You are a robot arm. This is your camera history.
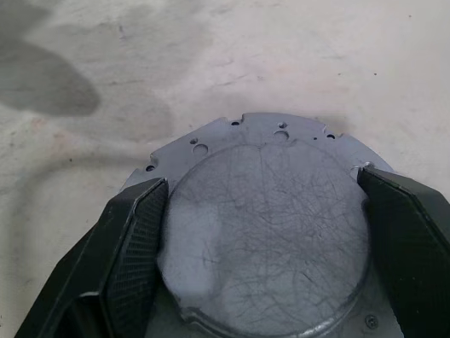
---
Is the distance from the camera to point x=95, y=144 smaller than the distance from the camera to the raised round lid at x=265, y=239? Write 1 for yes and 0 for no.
0
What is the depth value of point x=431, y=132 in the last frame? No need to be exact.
14 cm.
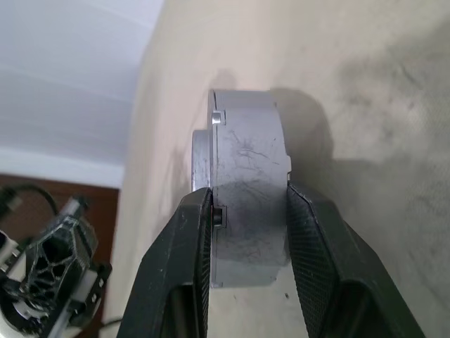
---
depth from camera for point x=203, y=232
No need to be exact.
7 cm.
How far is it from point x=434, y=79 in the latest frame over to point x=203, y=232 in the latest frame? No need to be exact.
8 cm.
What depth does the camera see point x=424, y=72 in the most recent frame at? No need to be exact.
9 cm.
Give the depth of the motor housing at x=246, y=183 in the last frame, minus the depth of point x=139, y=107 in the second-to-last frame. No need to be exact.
-7 cm.
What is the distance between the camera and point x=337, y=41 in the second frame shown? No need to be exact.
12 cm.
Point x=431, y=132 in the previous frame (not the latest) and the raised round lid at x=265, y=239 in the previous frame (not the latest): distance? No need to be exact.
10 cm.
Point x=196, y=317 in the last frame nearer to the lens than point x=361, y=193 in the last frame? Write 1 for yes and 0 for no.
1
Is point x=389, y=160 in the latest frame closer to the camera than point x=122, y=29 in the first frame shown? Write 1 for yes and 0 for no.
1
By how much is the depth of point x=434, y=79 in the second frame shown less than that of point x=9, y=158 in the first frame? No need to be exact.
7 cm.
